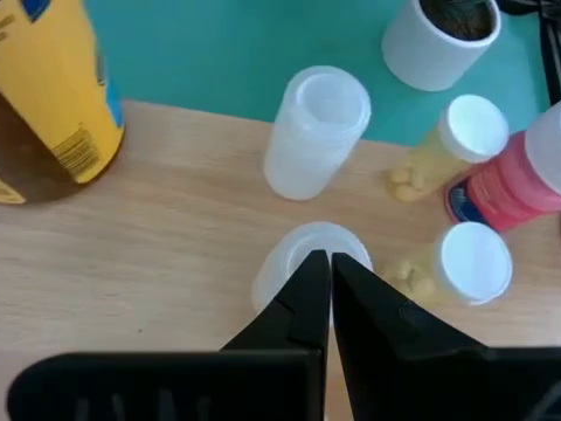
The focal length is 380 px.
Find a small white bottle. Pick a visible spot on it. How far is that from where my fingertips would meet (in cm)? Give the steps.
Where the fingertips would meet: at (337, 273), depth ≈ 10.9 cm
Small white bottle: at (321, 121), depth ≈ 13.2 cm
Ahead = object depth - fingertip depth = 13.2 - 10.9 = 2.3 cm
Right of the fingertips ≈ -0.3 cm
Down from the fingertips ≈ -4.9 cm
Distance = sqrt(ahead^2 + right^2 + down^2) = sqrt(2.3^2 + (-0.3)^2 + (-4.9)^2) = 5.4 cm
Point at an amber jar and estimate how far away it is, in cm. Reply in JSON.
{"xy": [26, 116], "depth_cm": 10.6}
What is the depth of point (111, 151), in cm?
15.8
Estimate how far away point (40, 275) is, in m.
0.148
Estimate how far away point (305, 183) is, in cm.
16.5
